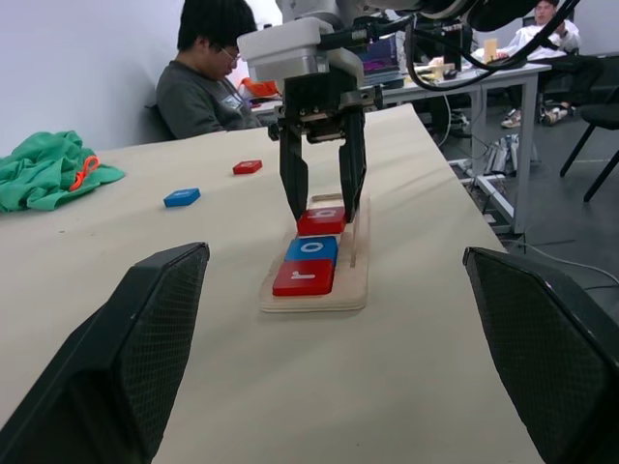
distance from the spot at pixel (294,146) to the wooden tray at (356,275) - 98 millimetres
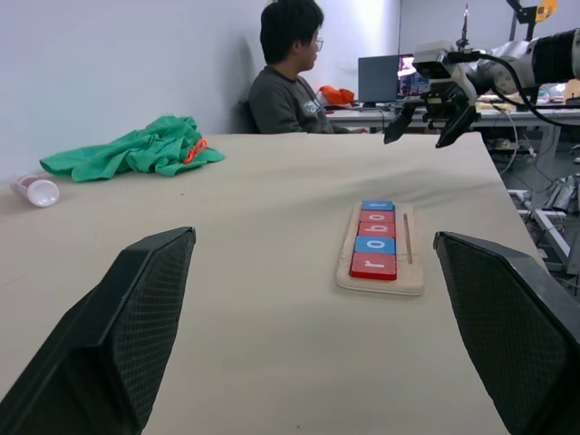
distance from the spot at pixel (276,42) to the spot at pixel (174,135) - 569 millimetres
